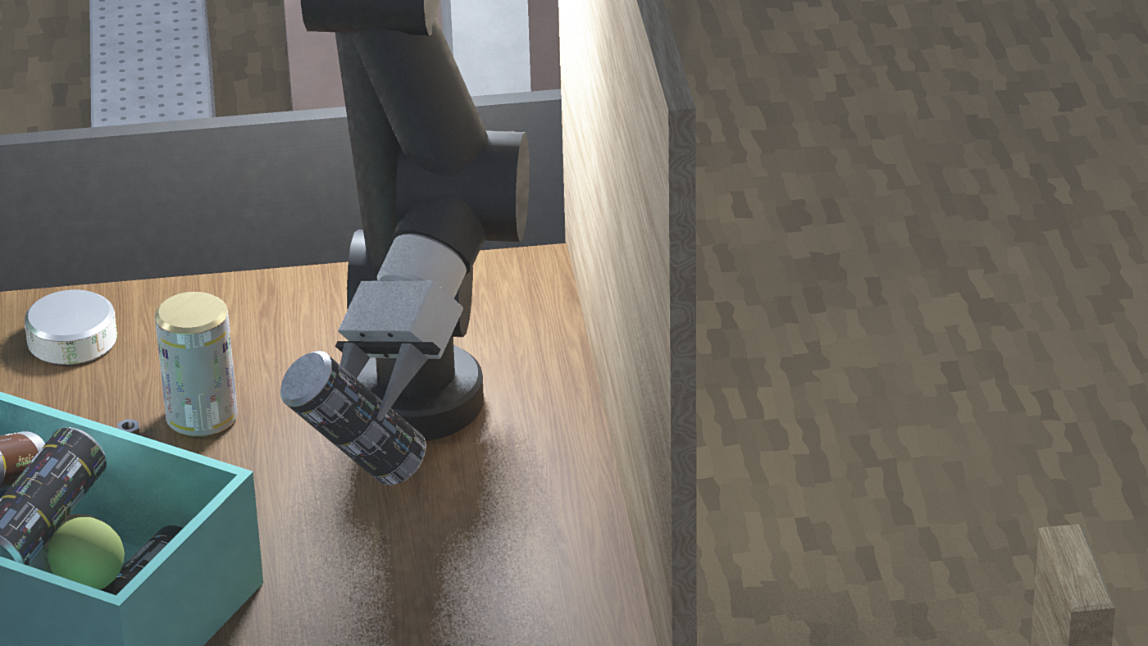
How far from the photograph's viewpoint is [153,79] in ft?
16.382

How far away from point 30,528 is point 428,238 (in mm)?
407

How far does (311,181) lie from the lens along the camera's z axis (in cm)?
341.5

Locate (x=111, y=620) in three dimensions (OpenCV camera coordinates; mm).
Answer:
(-373, 241, 2744)

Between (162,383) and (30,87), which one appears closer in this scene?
(162,383)

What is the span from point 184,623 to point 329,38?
245.5cm

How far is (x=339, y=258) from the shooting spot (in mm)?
3471

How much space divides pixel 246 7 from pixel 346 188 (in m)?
2.345

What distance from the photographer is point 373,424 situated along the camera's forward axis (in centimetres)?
277.7

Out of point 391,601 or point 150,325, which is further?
point 150,325

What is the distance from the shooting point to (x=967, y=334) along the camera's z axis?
15.989 feet

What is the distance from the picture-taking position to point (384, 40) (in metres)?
2.779

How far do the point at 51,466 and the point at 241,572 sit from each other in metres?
0.188

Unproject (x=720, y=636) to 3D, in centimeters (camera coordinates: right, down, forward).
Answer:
(18.6, 39.9, 432.8)

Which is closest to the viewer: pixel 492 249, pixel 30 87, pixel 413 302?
pixel 413 302

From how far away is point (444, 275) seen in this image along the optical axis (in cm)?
282.5

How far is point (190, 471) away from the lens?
2.897 m

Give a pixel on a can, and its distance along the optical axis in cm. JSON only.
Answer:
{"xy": [47, 493], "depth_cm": 283.1}
